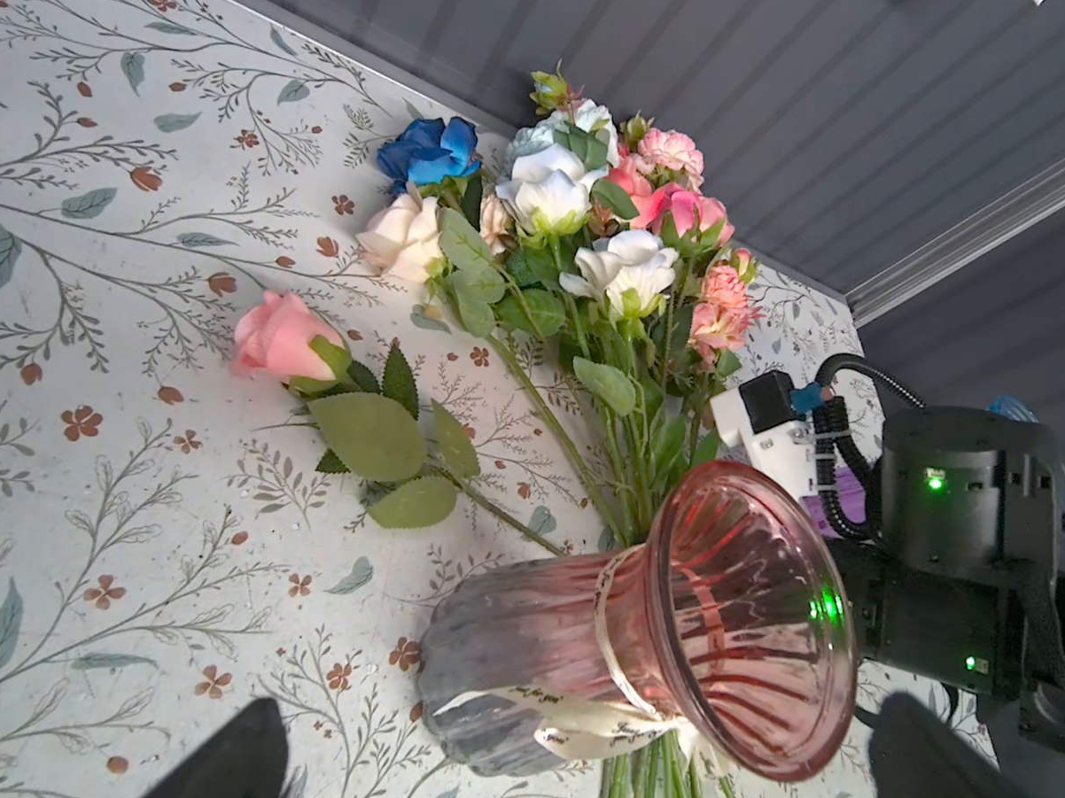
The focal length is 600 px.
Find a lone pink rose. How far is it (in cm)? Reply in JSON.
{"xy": [280, 336], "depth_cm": 32.0}
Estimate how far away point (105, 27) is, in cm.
38.3
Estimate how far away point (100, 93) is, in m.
0.365
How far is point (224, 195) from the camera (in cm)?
38.5
